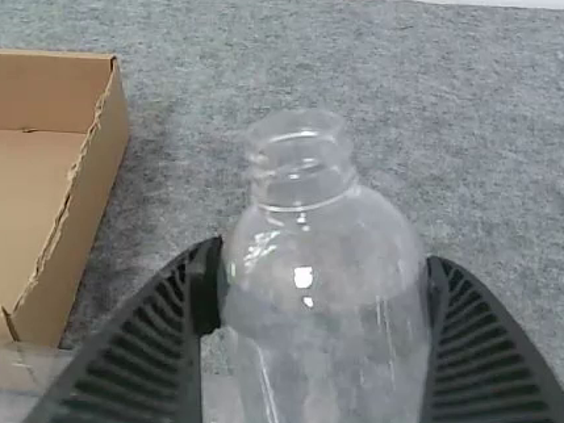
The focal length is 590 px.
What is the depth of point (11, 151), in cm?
31.8
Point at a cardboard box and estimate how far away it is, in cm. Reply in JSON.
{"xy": [13, 135], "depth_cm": 32.7}
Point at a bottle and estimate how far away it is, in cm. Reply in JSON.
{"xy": [326, 297], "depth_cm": 12.1}
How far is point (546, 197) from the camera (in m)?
0.326
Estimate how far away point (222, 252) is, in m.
0.130
